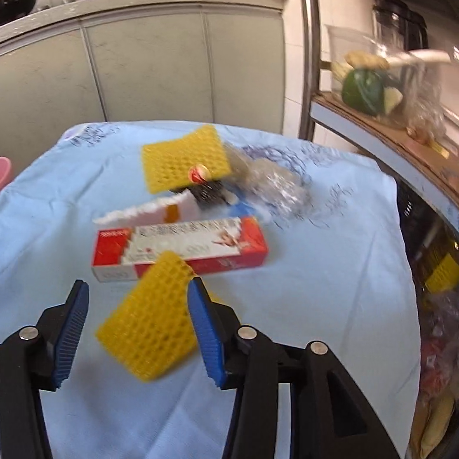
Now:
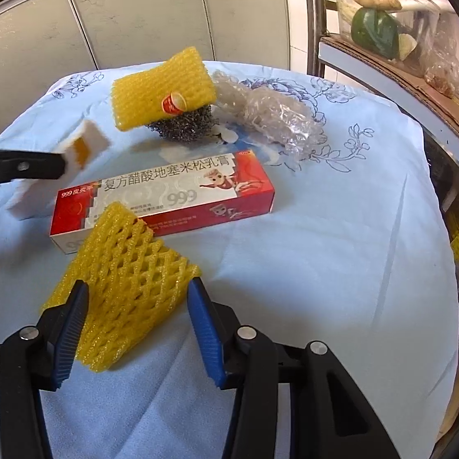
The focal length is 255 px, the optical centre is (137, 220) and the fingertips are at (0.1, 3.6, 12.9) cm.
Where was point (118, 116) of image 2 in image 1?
[150, 180]
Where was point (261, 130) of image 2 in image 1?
[258, 193]
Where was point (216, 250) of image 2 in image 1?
[222, 291]
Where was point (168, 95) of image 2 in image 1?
[194, 166]
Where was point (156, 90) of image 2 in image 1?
[182, 160]
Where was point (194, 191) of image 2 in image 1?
[207, 246]
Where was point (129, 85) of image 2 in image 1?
[158, 152]
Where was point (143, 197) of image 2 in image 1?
[168, 246]
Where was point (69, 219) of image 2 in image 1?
[108, 255]
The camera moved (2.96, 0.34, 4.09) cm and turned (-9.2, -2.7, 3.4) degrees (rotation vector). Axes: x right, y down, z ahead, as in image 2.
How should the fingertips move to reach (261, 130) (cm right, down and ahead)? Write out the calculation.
In image 1: (258, 193)
Lens distortion: too large to triangulate
Estimated depth ≈ 17.4 cm
Right of the camera ≈ 9.7 cm
Down from the camera ≈ -7.0 cm
From the fingertips = (right, down, depth) - fingertips = (9.7, -7.0, 17.4) - (0.1, 3.6, 12.9) = (9.6, -10.6, 4.5) cm
If I closed now, would that point be between the fingertips? no
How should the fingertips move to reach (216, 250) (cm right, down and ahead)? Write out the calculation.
In image 1: (222, 291)
Lens distortion: too large to triangulate
Estimated depth ≈ 13.9 cm
Right of the camera ≈ 4.5 cm
Down from the camera ≈ 1.7 cm
From the fingertips = (right, down, depth) - fingertips = (4.5, 1.7, 13.9) - (0.1, 3.6, 12.9) = (4.4, -1.9, 1.0) cm
If I closed now, would that point be between the fingertips? maybe
